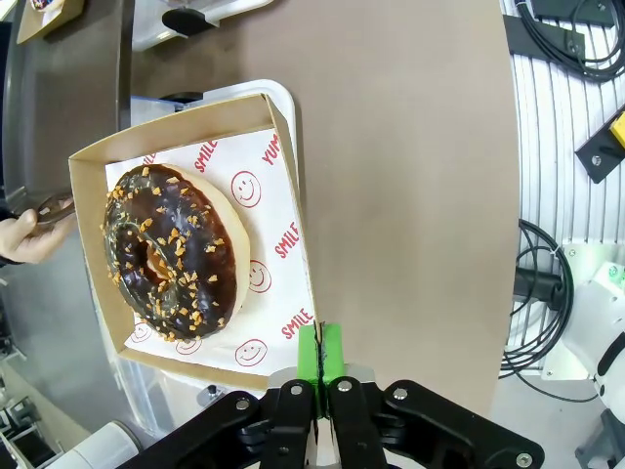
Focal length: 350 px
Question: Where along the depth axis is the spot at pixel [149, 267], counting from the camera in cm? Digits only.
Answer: 16.5

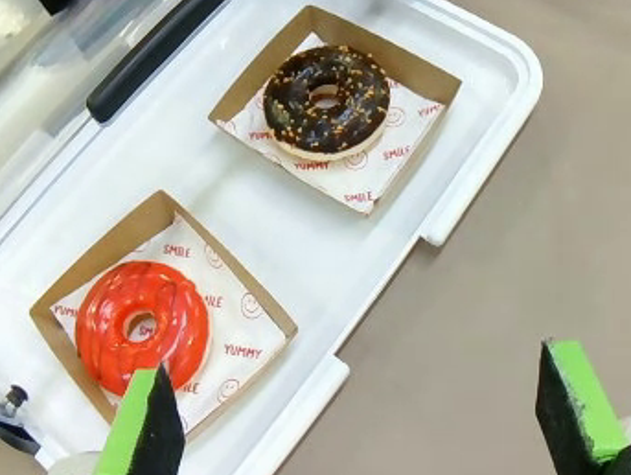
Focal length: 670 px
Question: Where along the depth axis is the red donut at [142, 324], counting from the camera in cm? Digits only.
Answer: 43.3

